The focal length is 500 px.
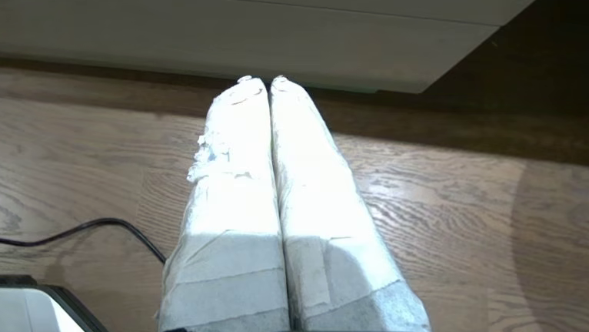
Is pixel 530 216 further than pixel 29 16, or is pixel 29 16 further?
pixel 530 216

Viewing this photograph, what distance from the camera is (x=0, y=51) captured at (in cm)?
77.3

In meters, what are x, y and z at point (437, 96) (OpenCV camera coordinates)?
(0.260, -0.132, 0.962)

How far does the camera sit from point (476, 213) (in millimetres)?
926

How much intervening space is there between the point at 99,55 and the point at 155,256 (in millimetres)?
352

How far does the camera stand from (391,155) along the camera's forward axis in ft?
3.037

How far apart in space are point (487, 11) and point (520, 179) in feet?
1.496

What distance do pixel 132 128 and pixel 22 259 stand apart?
29.3cm

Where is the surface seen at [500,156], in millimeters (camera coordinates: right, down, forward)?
(367, -20, 956)

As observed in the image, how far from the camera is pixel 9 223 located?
803 millimetres

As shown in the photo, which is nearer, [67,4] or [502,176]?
[67,4]

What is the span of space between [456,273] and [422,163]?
194 millimetres

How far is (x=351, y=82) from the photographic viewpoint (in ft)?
2.712

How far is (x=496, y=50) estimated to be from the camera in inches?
39.31

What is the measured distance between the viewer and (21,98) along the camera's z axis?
84.7 centimetres

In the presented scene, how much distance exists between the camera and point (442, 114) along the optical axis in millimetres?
958

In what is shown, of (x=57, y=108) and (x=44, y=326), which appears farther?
(x=57, y=108)

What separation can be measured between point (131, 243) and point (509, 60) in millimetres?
788

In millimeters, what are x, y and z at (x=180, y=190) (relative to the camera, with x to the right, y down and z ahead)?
(-205, 43, 858)

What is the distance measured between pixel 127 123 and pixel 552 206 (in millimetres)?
776

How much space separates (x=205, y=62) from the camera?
77.3cm
